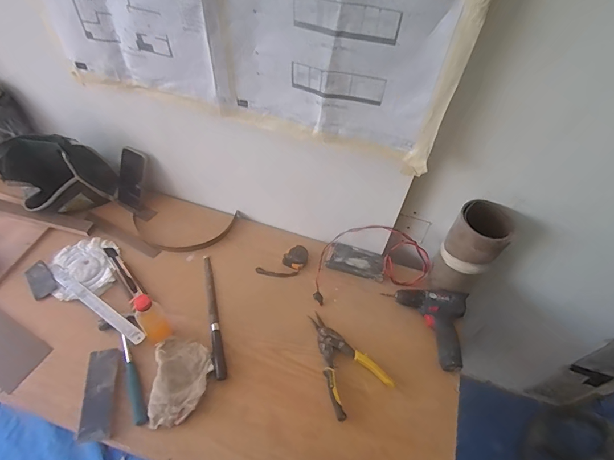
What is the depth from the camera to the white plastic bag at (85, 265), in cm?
96.8
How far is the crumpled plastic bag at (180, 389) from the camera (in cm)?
80.0
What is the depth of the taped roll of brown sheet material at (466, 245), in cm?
89.1
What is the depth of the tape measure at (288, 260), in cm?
98.7
